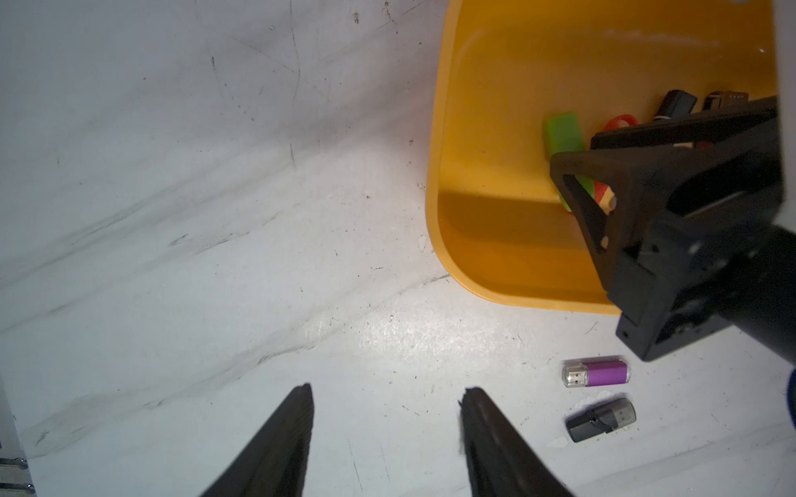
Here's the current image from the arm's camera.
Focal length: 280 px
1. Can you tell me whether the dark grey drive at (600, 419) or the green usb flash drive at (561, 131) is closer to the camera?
the green usb flash drive
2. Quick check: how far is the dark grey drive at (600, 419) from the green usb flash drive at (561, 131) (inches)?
8.6in
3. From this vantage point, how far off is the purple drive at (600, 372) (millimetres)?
221mm
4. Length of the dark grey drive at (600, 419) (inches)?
2.2in
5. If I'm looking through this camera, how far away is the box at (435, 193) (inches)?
5.3in
